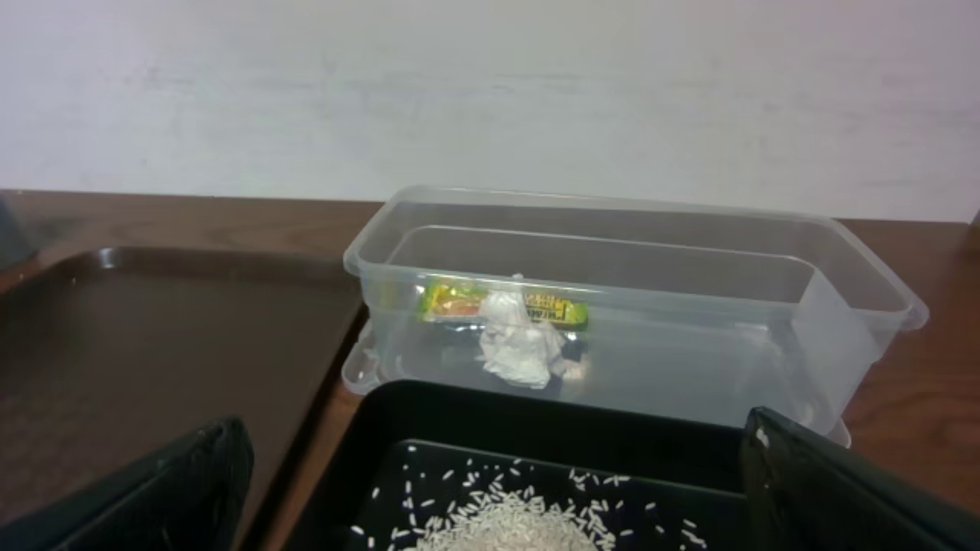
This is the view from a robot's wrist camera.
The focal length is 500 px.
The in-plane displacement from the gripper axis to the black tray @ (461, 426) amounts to 1.5 cm left and 12.8 cm down.
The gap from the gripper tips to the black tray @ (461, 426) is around 20.0 cm.
